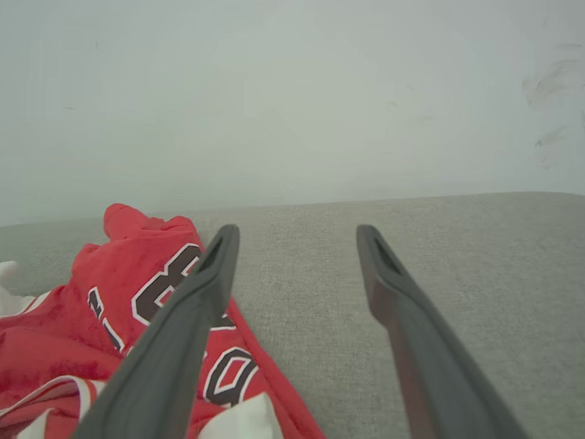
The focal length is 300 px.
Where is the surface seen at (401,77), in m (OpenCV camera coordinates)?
(0.178, -0.232, 0.478)

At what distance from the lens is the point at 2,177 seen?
0.67 meters

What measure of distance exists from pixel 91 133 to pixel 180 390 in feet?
2.24

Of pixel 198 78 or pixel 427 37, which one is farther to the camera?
pixel 198 78

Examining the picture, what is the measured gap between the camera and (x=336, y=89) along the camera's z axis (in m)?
0.50

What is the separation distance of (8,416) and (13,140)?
0.69m

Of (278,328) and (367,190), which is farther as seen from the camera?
(367,190)

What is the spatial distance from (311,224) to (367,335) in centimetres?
17.3

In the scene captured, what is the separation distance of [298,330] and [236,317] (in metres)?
0.05

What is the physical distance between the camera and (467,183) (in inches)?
21.64

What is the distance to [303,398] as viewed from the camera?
182mm

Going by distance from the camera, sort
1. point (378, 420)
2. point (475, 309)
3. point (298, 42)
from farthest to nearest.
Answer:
point (298, 42) → point (475, 309) → point (378, 420)

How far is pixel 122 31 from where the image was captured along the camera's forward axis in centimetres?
48.8

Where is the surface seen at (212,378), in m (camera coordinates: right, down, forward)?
(-0.044, 0.088, 0.164)

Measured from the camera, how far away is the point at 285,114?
20.75 inches

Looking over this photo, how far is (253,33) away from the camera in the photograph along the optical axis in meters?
0.47

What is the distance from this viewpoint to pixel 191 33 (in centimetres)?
47.9

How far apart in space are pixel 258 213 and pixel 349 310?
22.0cm

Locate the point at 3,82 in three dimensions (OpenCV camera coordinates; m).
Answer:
(-0.570, -0.269, 0.555)

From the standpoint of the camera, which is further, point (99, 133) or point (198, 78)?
point (99, 133)

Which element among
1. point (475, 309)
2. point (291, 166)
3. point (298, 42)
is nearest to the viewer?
point (475, 309)

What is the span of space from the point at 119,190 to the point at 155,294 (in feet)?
1.69

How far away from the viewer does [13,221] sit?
737mm
